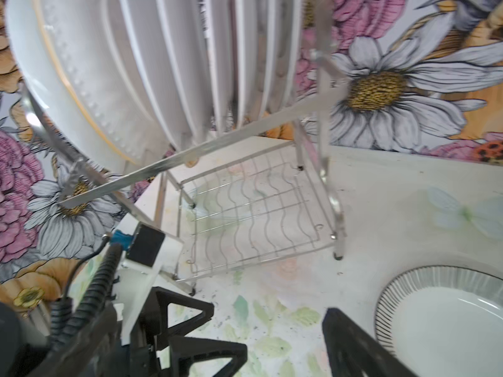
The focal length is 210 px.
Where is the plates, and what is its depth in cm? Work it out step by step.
Position in the image: (152, 82)
Edges: (141, 77), (171, 69)
Span in the image = sqrt((171 - 141)**2 + (77 - 69)**2) = 31 px
Physical span ~ 2.6 cm
Depth = focal length * physical span / span in the image = 210 * 2.6 / 31 = 17.6 cm
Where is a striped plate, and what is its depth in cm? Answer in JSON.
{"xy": [453, 322], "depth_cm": 30.3}
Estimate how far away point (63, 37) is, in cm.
16.6
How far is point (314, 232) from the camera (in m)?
0.444
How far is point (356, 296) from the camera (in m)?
0.361
